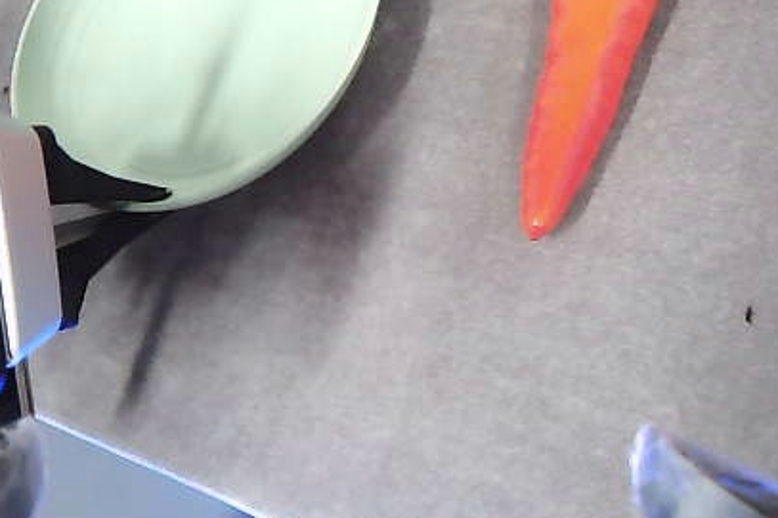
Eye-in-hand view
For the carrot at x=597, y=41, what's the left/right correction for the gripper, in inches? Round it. Roughly 4 inches to the right for the carrot at x=597, y=41.
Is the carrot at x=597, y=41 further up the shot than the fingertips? Yes.
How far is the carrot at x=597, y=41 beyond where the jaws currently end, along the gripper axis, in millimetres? Still 209 millimetres.
